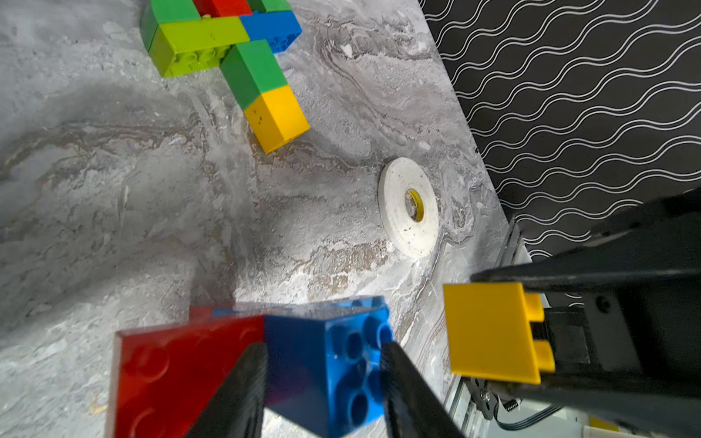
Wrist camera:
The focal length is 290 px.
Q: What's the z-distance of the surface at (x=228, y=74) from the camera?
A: 22 centimeters
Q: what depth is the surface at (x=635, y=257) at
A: 12 centimeters
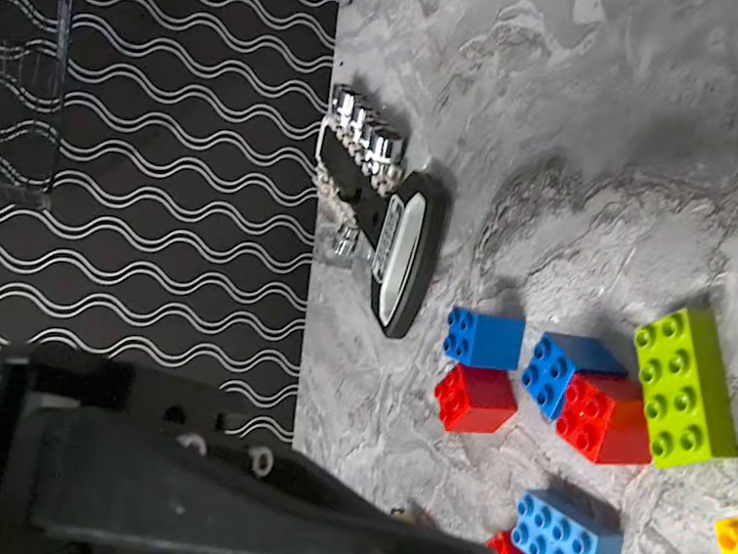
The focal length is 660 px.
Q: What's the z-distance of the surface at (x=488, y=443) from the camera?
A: 44 centimeters
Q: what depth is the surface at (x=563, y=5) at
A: 43 centimeters
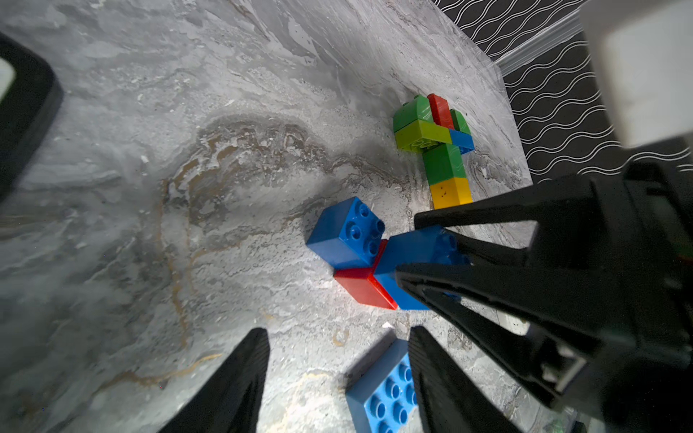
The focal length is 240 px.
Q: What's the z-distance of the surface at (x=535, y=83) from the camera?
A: 65 centimeters
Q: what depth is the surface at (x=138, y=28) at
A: 14 centimeters
